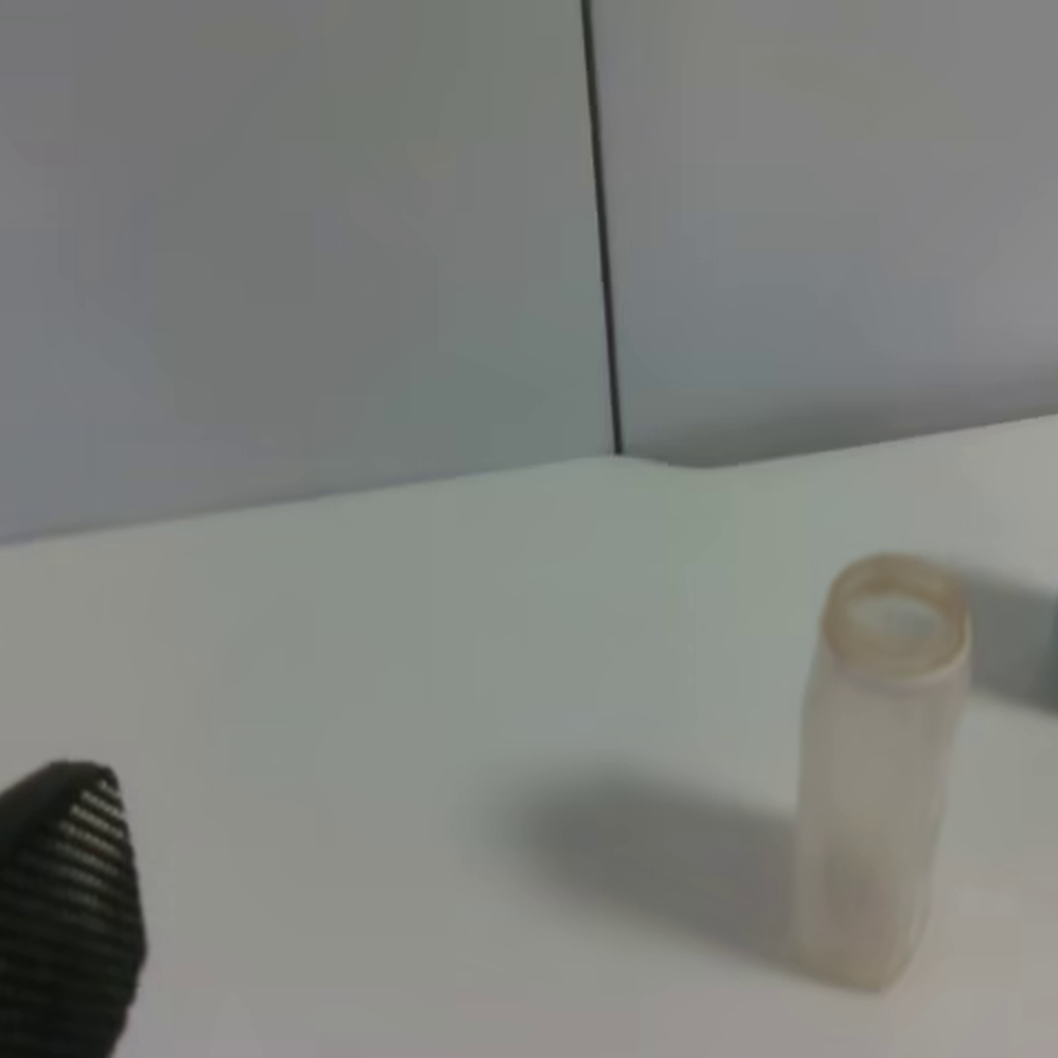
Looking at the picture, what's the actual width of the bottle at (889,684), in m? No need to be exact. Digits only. 0.04
